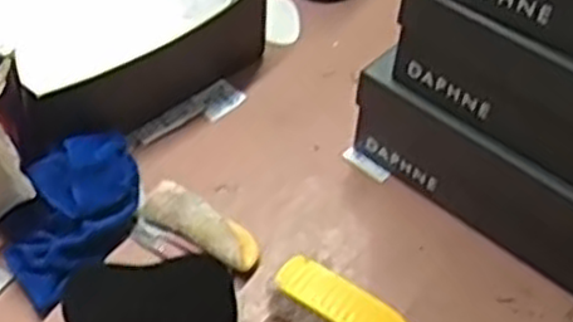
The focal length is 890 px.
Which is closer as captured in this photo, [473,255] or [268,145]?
[473,255]

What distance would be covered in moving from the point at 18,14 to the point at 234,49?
218 millimetres

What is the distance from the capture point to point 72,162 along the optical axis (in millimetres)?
707

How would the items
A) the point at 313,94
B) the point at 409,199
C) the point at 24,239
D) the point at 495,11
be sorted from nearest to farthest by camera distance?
the point at 495,11, the point at 24,239, the point at 409,199, the point at 313,94

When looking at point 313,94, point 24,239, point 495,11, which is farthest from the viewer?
point 313,94

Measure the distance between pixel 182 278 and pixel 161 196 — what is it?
0.094 metres

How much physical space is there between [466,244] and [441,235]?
2.1 cm

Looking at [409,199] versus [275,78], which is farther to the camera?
[275,78]

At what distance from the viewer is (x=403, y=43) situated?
69.6 cm

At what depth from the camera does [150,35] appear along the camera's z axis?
847mm

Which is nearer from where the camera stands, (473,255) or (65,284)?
(65,284)

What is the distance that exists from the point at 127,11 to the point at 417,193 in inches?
12.86

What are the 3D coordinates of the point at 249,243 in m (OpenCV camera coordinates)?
(-0.030, 0.066, 0.712)

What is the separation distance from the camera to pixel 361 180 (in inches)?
31.11

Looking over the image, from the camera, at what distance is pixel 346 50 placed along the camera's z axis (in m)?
0.885

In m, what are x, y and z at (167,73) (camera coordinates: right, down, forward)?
(-0.120, -0.089, 0.902)

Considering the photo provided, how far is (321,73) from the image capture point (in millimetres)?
873

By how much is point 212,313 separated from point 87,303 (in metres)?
0.094

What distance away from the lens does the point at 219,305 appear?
671 millimetres

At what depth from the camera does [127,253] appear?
0.723 meters

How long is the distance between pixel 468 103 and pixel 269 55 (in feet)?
0.823

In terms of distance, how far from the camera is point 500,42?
0.635 meters

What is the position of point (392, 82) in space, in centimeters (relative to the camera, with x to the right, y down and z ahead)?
(8.5, -6.3, 72.8)
